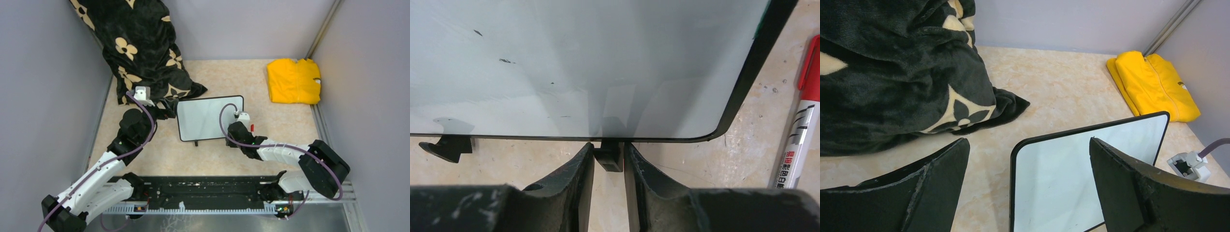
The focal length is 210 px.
- Is the red-capped marker at column 802, row 121 left or right of the gripper, and by how much?
[1] 11.6 cm right
[2] 11.6 cm left
- 1
